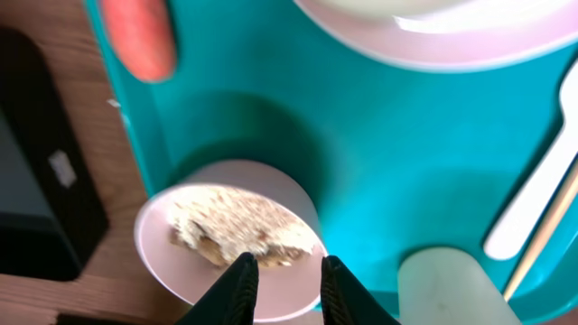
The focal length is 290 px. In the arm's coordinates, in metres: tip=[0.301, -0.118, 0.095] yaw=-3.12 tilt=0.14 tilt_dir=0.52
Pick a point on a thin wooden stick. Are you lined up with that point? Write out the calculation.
Thin wooden stick: pixel (528, 261)
Going straight down, the gripper lands at: (308, 140)
Error right in the picture ≈ 0.154 m
Error up in the picture ≈ -0.078 m
Picture right, in the arm's axes = (cos(yaw), sin(yaw)) = (cos(-3.12), sin(-3.12)) = (-1.000, -0.022)
Picture up, in the arm's axes = (-sin(yaw), cos(yaw)) = (0.022, -1.000)
Move = error right × picture right + error up × picture up = 0.154 × (-1.000, -0.022) + (-0.078) × (0.022, -1.000) = (-0.156, 0.075) m
Target = tip + move = (0.301, -0.118) + (-0.156, 0.075) = (0.145, -0.043) m
Length of the move = √((-0.156)² + 0.075²) = 0.173 m
Lined up (within 0.02 m)? 0.173 ≥ 0.02, so no
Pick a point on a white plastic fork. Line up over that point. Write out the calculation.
White plastic fork: pixel (518, 219)
Going straight down, the gripper lands at: (308, 140)
Error right in the picture ≈ 0.132 m
Error up in the picture ≈ -0.042 m
Picture right, in the arm's axes = (cos(yaw), sin(yaw)) = (cos(-3.12), sin(-3.12)) = (-1.000, -0.022)
Picture up, in the arm's axes = (-sin(yaw), cos(yaw)) = (0.022, -1.000)
Move = error right × picture right + error up × picture up = 0.132 × (-1.000, -0.022) + (-0.042) × (0.022, -1.000) = (-0.133, 0.039) m
Target = tip + move = (0.301, -0.118) + (-0.133, 0.039) = (0.168, -0.079) m
Length of the move = √((-0.133)² + 0.039²) = 0.139 m
Lined up already (within 0.02 m)? 0.139 ≥ 0.02, so no
